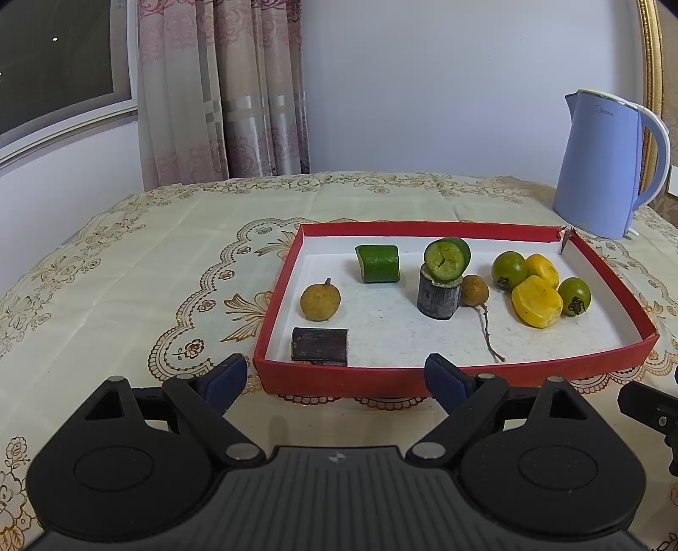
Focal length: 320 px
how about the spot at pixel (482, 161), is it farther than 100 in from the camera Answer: no
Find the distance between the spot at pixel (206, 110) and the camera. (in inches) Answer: That's 29.3 in.
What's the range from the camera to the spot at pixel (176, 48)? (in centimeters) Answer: I'd estimate 59.0 cm.
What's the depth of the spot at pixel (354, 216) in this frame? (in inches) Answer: I'd say 16.6 in.
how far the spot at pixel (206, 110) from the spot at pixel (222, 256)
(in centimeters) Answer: Roughly 64.6 cm in a straight line.
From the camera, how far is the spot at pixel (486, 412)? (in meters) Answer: Estimated at 0.073 m.
